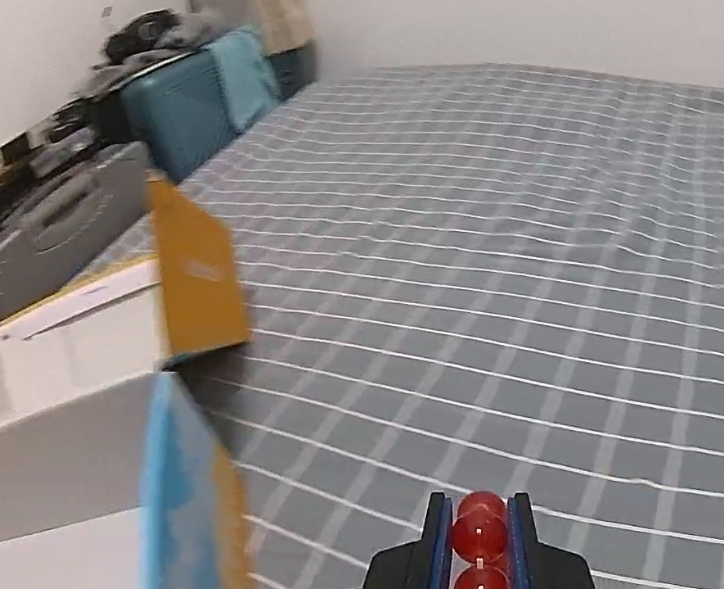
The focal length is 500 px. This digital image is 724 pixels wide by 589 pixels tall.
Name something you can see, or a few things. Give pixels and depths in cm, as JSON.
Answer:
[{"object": "bed", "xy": [635, 278], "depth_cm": 45.5}]

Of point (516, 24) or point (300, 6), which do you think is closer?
point (516, 24)

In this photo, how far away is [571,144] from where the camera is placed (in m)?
0.734

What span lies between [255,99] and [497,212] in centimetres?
77.7

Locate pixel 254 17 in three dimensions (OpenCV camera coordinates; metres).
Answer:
(-0.298, -0.676, 1.086)

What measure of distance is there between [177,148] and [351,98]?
0.383m

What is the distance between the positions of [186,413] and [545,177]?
576 mm

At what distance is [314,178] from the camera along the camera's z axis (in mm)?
817

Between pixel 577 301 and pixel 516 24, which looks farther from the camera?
pixel 516 24

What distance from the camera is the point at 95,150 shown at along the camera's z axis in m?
0.929

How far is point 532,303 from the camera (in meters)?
0.454

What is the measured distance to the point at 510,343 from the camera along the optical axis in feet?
1.357

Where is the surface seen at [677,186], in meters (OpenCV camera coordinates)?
(0.421, -0.169, 0.590)

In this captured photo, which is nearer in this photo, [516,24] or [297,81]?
[516,24]

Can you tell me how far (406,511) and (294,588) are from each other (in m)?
0.089

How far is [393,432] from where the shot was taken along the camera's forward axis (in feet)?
1.185

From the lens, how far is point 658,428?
1.001 feet

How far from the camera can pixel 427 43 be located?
3.524ft
